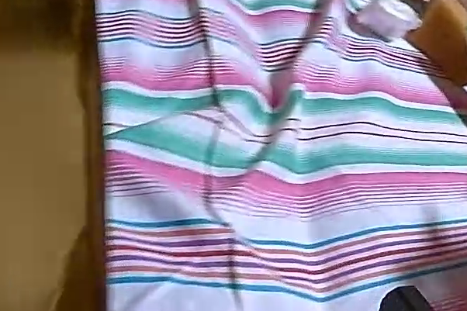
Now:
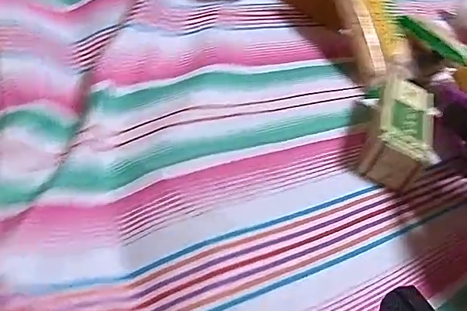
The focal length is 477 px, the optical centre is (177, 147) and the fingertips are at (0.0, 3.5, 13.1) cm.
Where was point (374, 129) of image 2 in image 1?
out of view
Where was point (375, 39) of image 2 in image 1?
out of view
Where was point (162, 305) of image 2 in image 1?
[339, 273]
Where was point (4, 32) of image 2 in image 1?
[210, 19]
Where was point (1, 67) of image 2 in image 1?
[213, 48]
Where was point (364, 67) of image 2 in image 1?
out of view
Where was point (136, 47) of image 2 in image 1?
[321, 61]
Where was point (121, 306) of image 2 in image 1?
[308, 268]
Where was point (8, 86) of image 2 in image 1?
[221, 67]
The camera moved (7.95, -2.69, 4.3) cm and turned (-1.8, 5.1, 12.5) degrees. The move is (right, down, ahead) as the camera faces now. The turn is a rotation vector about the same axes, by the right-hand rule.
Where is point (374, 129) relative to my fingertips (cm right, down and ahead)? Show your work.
Match in image 1: out of view, so can't triangulate
Estimated depth ~ 25.8 cm
Right of the camera ~ 11.3 cm
Down from the camera ~ -1.0 cm
From the fingertips = (right, down, depth) - fingertips = (11.3, -1.0, 25.8) - (0.0, 3.5, 13.1) = (11.3, -4.5, 12.7) cm
Between the fingers? no
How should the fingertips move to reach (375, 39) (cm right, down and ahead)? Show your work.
Match in image 1: out of view, so can't triangulate
Estimated depth ~ 30.4 cm
Right of the camera ~ 13.7 cm
Down from the camera ~ -7.4 cm
From the fingertips = (right, down, depth) - fingertips = (13.7, -7.4, 30.4) - (0.0, 3.5, 13.1) = (13.7, -10.9, 17.3) cm
Between the fingers? no
